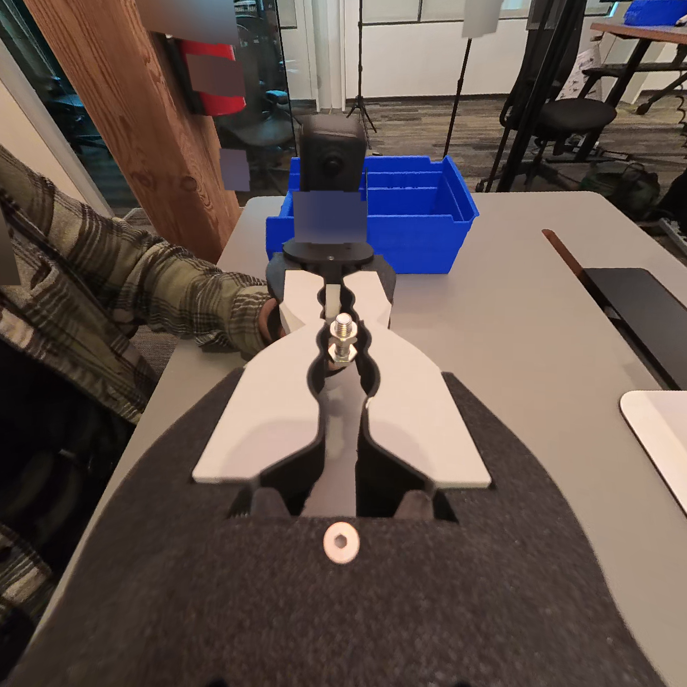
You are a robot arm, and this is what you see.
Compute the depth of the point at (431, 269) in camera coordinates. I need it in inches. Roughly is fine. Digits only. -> 18
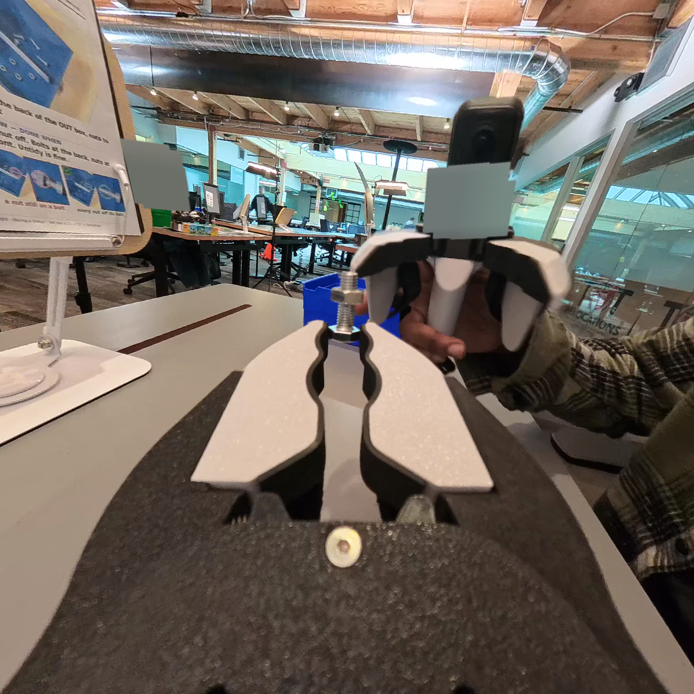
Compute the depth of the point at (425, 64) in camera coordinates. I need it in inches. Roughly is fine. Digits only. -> 120
